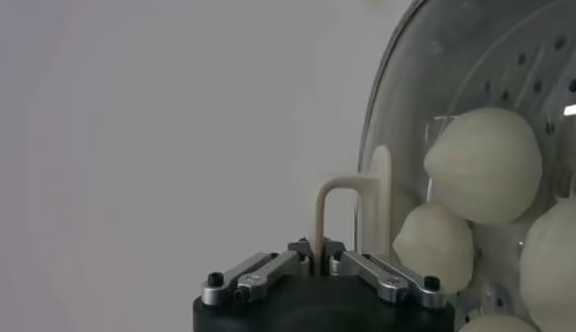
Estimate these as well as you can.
camera to the steamed baozi at 482,166 distance pls
(1) 0.177 m (2) 0.371 m (3) 0.780 m (4) 1.639 m
1

Where along the depth axis is the spot at 59,219, counting from the camera?
(1) 1.063 m (2) 0.514 m
2

Depth-wise, the spot at 131,79 or the spot at 503,241: which comes first?
(1) the spot at 131,79 (2) the spot at 503,241
2

camera to the spot at 26,162 distance pls
(1) 1.309 m (2) 0.509 m (3) 2.099 m (4) 0.816 m
2

